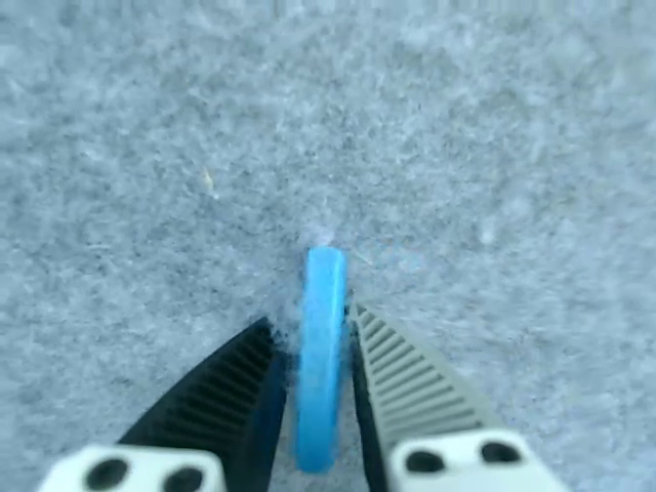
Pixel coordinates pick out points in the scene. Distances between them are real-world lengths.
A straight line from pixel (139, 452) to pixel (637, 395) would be 126 mm long.
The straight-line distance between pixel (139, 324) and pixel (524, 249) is 94 mm.
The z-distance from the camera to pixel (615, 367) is 122 mm.
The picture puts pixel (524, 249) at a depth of 106 mm.
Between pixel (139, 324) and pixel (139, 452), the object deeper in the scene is pixel (139, 324).
